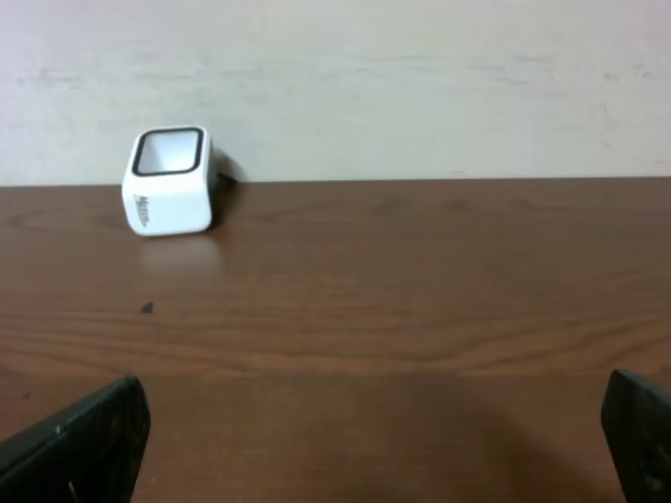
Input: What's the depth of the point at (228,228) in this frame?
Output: around 52.0 centimetres
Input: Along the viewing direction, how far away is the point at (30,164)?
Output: around 64.4 centimetres
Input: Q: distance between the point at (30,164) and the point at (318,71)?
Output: around 41.8 centimetres
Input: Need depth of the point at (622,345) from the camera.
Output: around 32.1 centimetres
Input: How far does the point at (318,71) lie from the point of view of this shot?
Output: around 54.6 centimetres
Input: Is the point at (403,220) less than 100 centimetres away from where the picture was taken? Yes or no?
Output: yes
